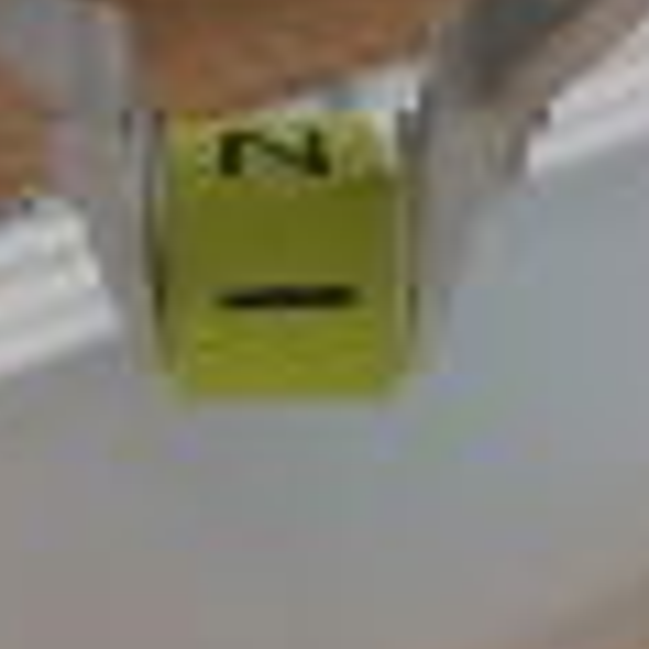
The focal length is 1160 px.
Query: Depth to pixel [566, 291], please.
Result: 27.9 cm
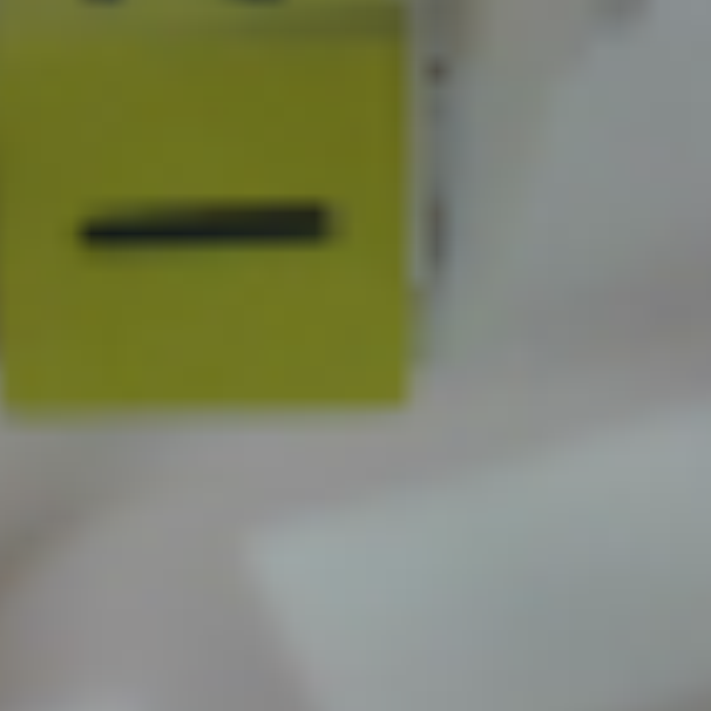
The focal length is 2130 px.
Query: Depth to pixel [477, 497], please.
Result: 34.1 cm
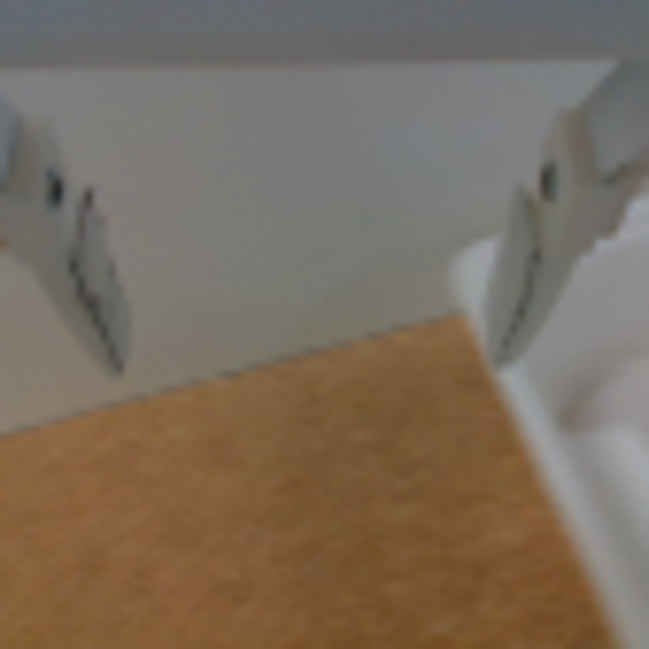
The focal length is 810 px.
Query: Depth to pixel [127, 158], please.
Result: 41.4 cm
